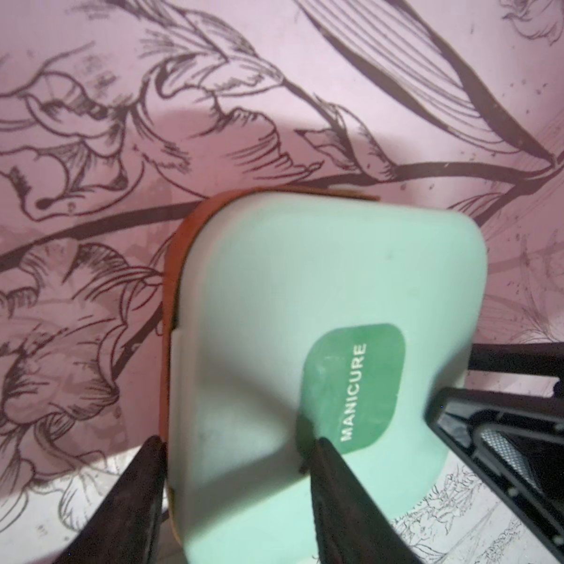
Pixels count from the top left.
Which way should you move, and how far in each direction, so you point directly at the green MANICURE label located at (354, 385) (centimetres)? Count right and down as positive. (+3, -2)
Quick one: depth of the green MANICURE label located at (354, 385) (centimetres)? 9
